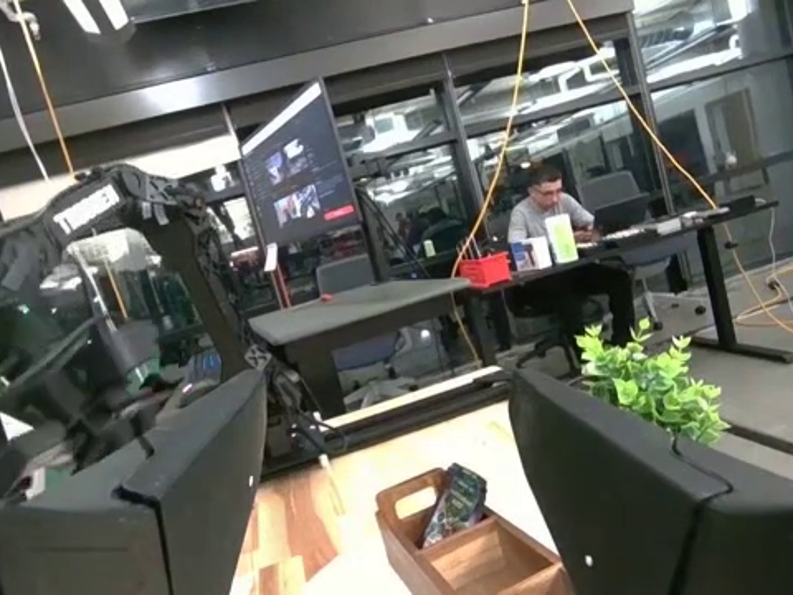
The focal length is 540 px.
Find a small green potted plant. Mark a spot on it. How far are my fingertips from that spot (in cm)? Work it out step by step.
Where the fingertips would meet: pixel (402, 389), depth ≈ 10.9 cm
Small green potted plant: pixel (631, 379), depth ≈ 36.6 cm
Forward = object depth - fingertip depth = 36.6 - 10.9 = 25.7 cm
Right of the fingertips ≈ 18.2 cm
Down from the fingertips ≈ 3.7 cm
Distance = sqrt(forward^2 + right^2 + down^2) = sqrt(25.7^2 + 18.2^2 + 3.7^2) = 31.7 cm
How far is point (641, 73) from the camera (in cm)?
379.2
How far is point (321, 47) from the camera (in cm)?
339.6
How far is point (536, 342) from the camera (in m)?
3.542
